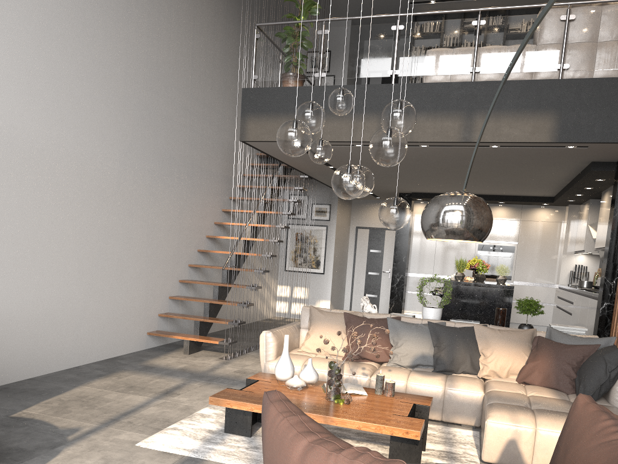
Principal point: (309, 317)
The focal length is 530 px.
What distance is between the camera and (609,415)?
198 cm

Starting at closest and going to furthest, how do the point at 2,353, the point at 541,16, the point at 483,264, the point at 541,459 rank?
1. the point at 541,16
2. the point at 541,459
3. the point at 2,353
4. the point at 483,264

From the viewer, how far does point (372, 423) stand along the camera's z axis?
333cm

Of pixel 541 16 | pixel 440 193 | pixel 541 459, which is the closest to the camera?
pixel 541 16

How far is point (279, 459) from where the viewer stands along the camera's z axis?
1.63 metres

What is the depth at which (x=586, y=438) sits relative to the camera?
192cm

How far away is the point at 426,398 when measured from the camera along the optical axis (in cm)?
403

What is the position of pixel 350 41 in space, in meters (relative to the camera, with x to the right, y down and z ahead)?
(0.46, -3.04, 5.82)

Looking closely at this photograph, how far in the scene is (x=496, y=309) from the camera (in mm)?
5472

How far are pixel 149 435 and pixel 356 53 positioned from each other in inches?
180

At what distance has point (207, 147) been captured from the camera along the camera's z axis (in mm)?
7860

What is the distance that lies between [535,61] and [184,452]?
16.3 feet

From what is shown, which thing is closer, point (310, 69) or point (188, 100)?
point (310, 69)

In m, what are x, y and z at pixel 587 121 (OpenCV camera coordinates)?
(2.70, -1.91, 5.12)

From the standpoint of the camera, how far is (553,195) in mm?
8948

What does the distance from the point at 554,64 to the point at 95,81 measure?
469 cm

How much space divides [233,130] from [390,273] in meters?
4.76

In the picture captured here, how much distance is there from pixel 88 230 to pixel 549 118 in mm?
4881

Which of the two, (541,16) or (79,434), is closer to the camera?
(541,16)

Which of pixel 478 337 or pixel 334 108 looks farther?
pixel 478 337

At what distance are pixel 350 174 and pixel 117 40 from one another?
3885 millimetres

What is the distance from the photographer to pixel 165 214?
7.00 m

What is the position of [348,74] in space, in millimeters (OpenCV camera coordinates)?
(439, -2706, 5864)
